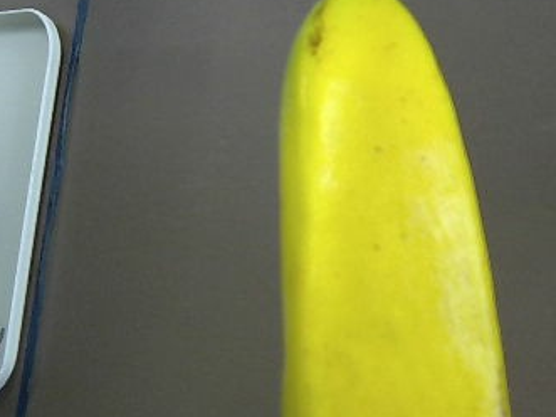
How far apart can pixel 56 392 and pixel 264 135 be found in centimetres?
22.0

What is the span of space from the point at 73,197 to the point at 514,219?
0.297 meters

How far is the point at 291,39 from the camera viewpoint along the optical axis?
1.387 ft

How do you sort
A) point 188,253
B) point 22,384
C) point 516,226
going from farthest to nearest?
point 22,384, point 188,253, point 516,226

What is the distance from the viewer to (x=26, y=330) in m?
0.532

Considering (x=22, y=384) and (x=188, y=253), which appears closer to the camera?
(x=188, y=253)

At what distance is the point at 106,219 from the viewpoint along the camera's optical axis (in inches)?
19.56

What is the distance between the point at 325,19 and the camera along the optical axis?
5.35 inches

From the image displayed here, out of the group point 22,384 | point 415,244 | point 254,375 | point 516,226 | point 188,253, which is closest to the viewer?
point 415,244

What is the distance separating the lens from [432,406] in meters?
0.113

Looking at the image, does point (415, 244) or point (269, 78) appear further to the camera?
point (269, 78)

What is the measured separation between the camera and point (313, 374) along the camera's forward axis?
0.117 metres

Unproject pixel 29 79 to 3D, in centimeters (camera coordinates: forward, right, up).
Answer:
(55.5, -17.6, 9.1)

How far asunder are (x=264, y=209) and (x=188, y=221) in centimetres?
5.5

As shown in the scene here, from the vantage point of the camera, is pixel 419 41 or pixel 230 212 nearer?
pixel 419 41

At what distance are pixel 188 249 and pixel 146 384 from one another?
83 mm

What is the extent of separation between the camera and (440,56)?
0.368m

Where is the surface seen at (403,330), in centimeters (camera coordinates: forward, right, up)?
(11.6, 1.9, -1.8)

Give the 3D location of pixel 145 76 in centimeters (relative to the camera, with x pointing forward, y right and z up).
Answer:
(48.8, -8.3, 8.3)

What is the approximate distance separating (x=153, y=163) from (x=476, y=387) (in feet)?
1.252

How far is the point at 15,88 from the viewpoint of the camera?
1.849 ft

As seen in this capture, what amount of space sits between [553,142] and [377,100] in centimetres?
23.1

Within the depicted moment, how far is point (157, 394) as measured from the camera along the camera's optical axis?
18.02 inches
